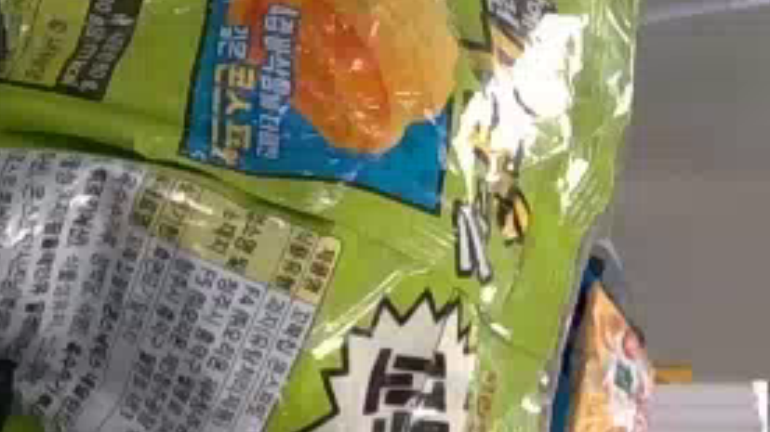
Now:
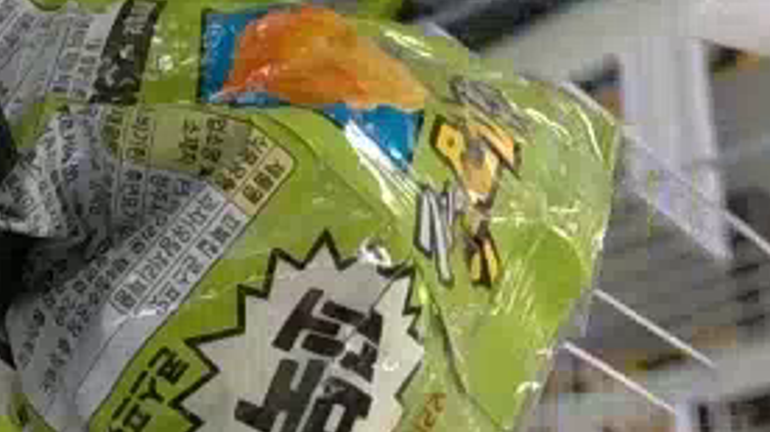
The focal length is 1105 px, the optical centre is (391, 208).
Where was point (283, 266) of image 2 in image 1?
moved
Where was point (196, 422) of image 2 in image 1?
moved
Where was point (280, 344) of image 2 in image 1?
moved
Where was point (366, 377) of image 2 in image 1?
moved
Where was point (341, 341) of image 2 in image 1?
moved
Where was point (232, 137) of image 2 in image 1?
moved
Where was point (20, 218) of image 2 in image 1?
moved
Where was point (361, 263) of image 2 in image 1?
moved
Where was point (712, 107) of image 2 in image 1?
out of view
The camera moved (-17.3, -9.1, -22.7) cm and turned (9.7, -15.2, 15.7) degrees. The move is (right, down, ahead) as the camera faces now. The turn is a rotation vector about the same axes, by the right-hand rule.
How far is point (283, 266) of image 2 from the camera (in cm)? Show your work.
Same point in image 1: it moved, so can't triangulate
Depth by eye ≈ 16.5 cm
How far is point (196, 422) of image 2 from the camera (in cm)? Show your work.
Same point in image 1: it moved, so can't triangulate
Depth by eye ≈ 16.4 cm
